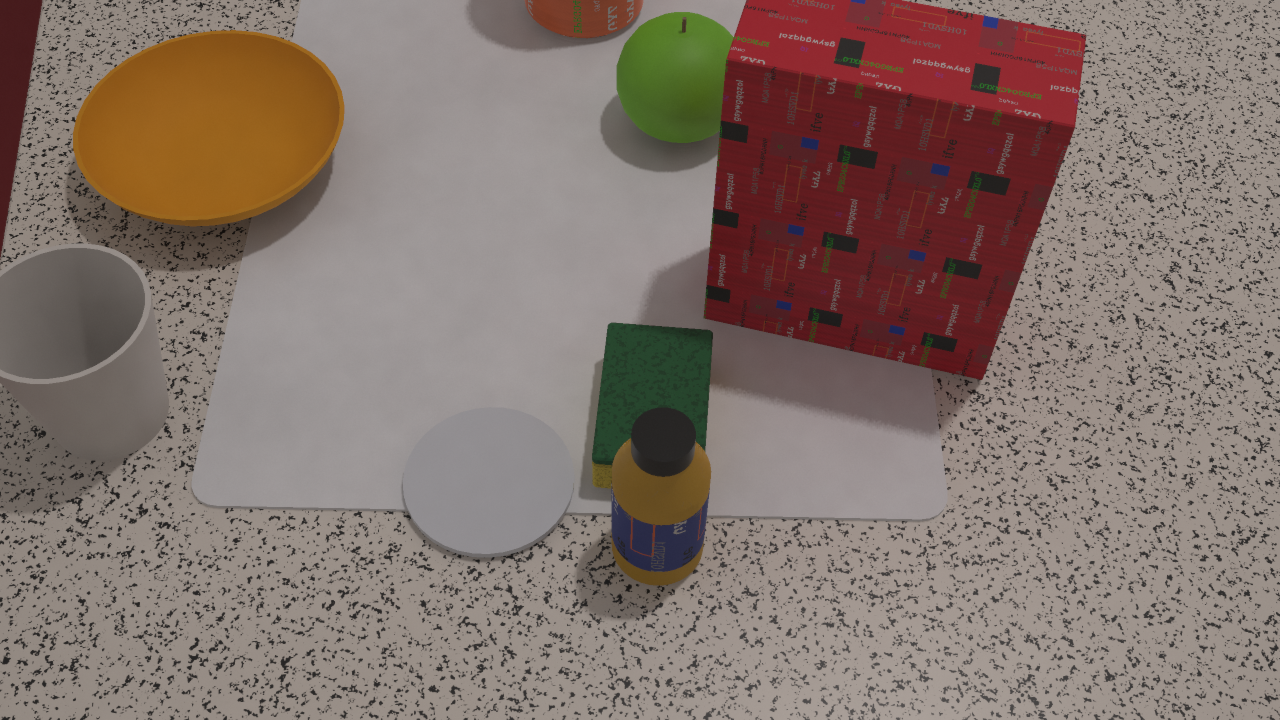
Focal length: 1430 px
The depth of the bowl near x=209, y=127 is 910 millimeters.
Out of point x=103, y=20 and the bottle near x=660, y=498, closest to the camera is the bottle near x=660, y=498.
The depth of the cup near x=72, y=334 is 777 millimeters.
Point x=200, y=101 is farther from the camera than point x=436, y=571 by 183 millimeters.
From the camera's viewpoint, the farther of point x=90, y=152 and the box near x=885, y=174 is point x=90, y=152.
From the camera's viewpoint, the closer of point x=701, y=476 and point x=191, y=39 is point x=701, y=476.
From where the picture was taken, point x=767, y=161 is about 716 millimeters away.
